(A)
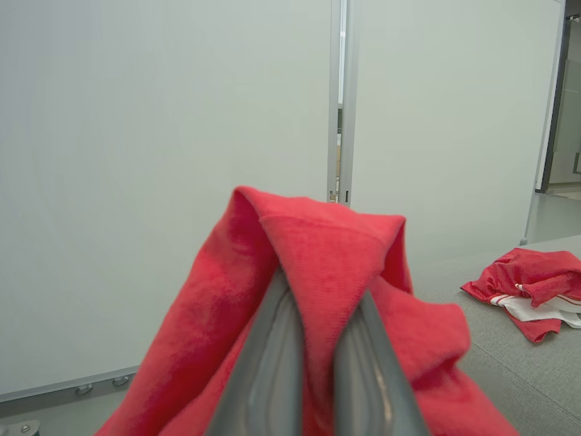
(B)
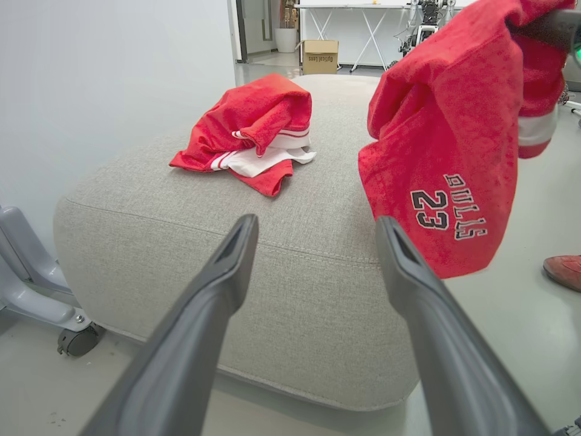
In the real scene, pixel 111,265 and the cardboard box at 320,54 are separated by 328.1cm, point to point.
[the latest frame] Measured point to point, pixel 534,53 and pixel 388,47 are 379.2cm apart.
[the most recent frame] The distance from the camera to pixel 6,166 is 55.9cm.
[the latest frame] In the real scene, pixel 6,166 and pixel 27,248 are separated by 16.4cm, point to point.
